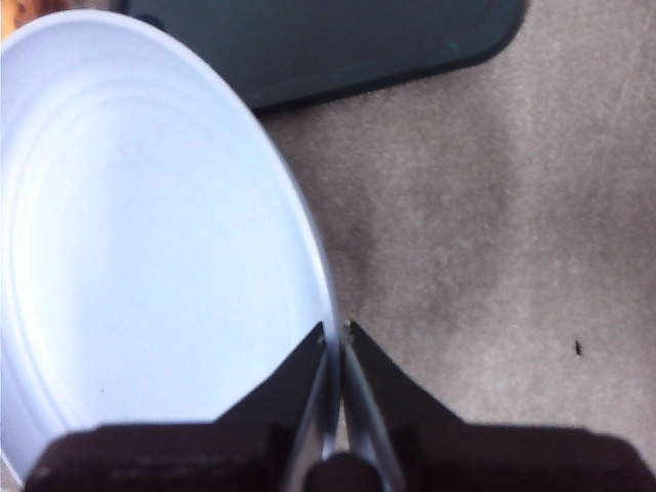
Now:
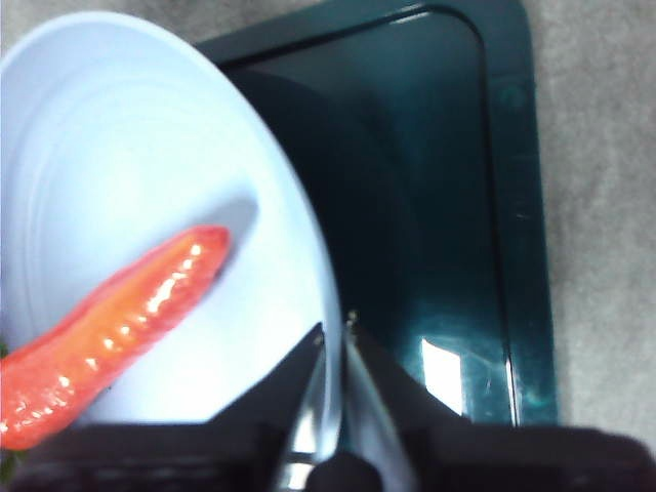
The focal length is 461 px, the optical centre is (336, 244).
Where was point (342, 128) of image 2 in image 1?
out of view
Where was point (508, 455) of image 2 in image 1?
on the gripper
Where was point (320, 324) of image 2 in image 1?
on the gripper
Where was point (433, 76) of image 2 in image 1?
out of view
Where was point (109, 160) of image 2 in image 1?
out of view
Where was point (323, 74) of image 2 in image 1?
out of view
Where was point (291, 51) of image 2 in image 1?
out of view
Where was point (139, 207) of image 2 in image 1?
out of view
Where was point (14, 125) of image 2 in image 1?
out of view
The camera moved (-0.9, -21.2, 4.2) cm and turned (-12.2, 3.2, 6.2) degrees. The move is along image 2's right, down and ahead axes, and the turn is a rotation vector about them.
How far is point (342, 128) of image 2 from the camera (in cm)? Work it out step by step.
In image 1: out of view, so can't triangulate
Depth by eye ≈ 15.2 cm
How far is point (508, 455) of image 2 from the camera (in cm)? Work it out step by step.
In image 1: it moves with the camera, so can't triangulate
Depth by eye ≈ 5.4 cm
